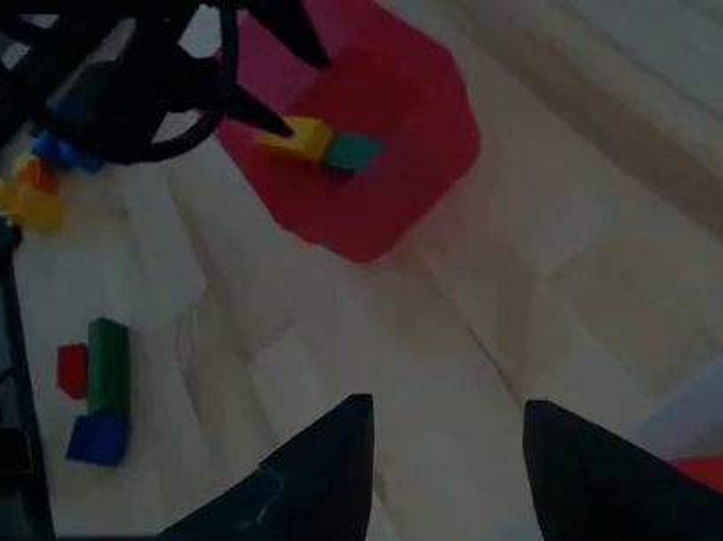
In the photo, does the red block at (73, 352) appear to the left of the hand? Yes
In the approach direction, what's the distance between the fingertips and the red block at (73, 352)? About 28.8 centimeters
